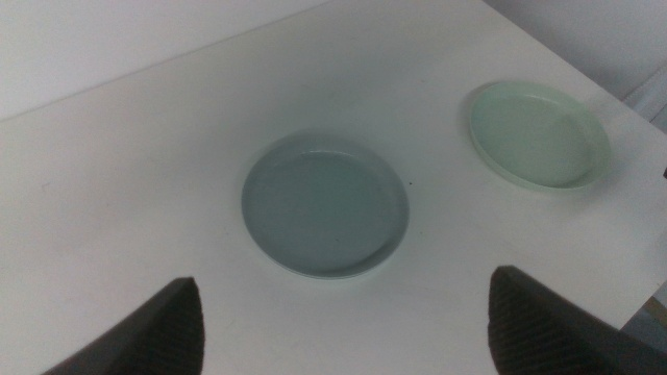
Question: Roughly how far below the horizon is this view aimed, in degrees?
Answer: Roughly 53°

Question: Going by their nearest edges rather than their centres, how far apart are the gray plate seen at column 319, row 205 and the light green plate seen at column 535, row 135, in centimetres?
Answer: Roughly 12.1 cm

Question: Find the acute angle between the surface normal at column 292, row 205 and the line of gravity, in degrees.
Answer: Roughly 1°

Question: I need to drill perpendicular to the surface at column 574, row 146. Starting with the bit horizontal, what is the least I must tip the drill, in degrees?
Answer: Roughly 90°

